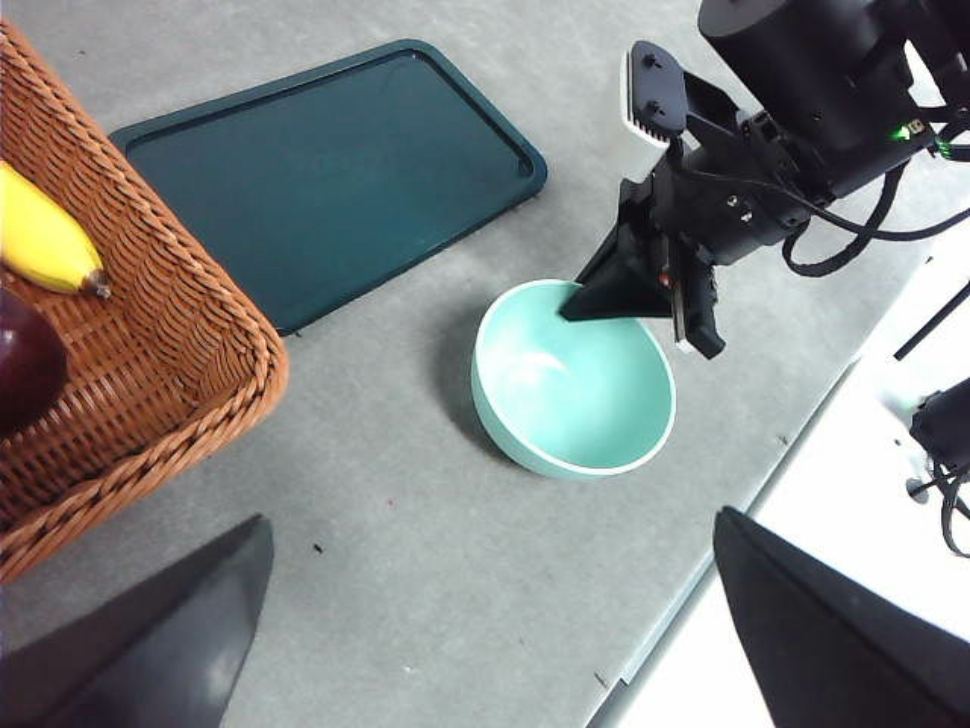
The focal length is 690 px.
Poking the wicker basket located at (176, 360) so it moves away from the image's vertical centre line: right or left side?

right

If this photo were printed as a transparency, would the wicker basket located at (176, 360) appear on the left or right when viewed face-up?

left

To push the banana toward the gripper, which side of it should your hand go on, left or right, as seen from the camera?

left

